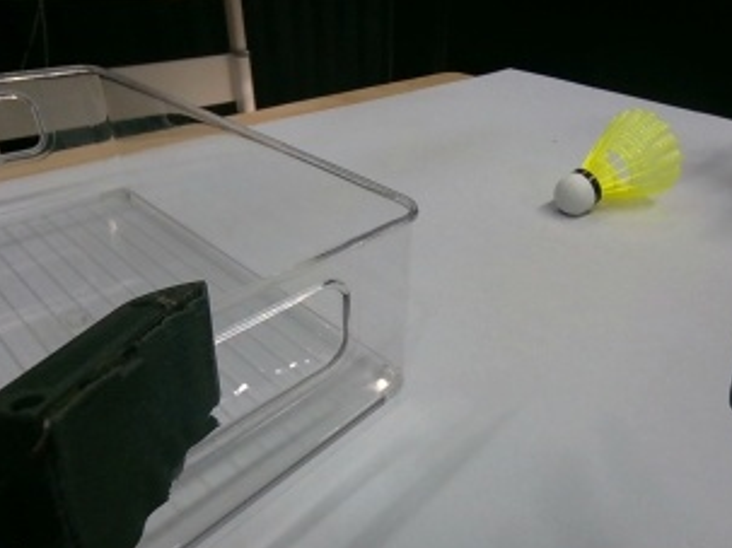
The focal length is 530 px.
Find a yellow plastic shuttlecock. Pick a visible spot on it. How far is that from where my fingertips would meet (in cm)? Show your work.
Where the fingertips would meet: pixel (470, 320), depth ≈ 11.4 cm
Yellow plastic shuttlecock: pixel (629, 170), depth ≈ 35.0 cm
Forward = object depth - fingertip depth = 35.0 - 11.4 = 23.6 cm
Right of the fingertips ≈ 12.7 cm
Down from the fingertips ≈ -8.5 cm
Distance = √(forward² + right² + down²) = √(23.6² + 12.7² + (-8.5)²) = 28.1 cm
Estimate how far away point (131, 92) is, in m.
0.281
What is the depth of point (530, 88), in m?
0.631
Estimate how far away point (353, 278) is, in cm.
15.7
